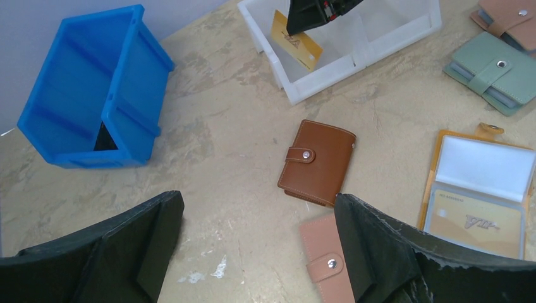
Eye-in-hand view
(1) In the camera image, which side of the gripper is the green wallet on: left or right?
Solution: right
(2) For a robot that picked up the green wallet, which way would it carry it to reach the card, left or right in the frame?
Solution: left
